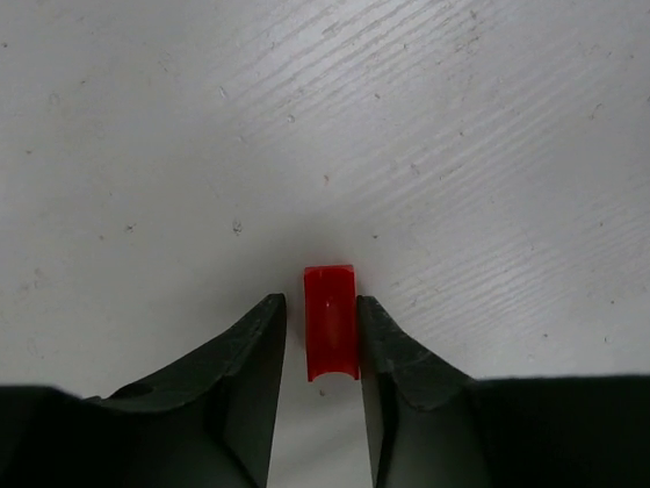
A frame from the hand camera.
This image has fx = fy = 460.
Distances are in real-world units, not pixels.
- distance from pixel column 146, row 359 to pixel column 634, row 151: 17.3 cm
- estimated depth of pixel column 615, row 264: 14.6 cm
- pixel column 471, row 34 depth (from camera): 13.5 cm
- measured depth of pixel column 146, row 359: 15.5 cm
- pixel column 542, row 136 to pixel column 471, row 34 dist: 3.8 cm
- viewer distance to pixel column 469, row 308: 15.0 cm
- pixel column 589, row 90 camera depth: 13.7 cm
